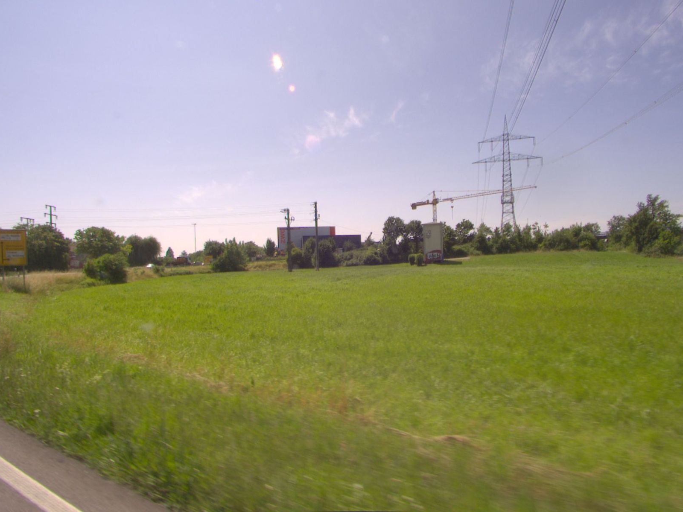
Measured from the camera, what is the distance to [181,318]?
18546mm

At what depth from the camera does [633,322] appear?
13464mm

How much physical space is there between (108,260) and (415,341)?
213ft

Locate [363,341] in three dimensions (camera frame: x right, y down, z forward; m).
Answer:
(0.59, 2.19, 11.04)

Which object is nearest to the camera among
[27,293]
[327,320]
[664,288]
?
[327,320]

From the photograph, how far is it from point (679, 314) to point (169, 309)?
22.4 m

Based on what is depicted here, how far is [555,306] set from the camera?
690 inches

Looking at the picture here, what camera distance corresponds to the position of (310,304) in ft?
76.5

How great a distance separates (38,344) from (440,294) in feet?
72.1

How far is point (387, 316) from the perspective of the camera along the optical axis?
16.6 metres

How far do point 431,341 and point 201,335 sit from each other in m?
7.74

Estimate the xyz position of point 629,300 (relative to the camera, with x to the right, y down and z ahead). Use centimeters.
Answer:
(1412, 206, 1994)

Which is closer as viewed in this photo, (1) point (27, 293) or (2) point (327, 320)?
(2) point (327, 320)

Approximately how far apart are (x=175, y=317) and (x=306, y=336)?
28.7 ft

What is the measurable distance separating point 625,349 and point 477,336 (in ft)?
11.9

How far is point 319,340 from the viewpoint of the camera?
12.2 meters

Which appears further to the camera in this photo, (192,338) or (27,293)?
(27,293)

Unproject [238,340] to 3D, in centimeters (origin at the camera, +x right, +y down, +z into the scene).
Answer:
(-322, 255, 1329)

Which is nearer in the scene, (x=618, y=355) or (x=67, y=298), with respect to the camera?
(x=618, y=355)

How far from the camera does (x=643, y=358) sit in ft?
28.5

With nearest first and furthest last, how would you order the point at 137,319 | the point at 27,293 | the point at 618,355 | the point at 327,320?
the point at 618,355, the point at 327,320, the point at 137,319, the point at 27,293

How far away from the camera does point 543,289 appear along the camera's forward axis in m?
26.7

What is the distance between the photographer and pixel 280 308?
69.5 ft
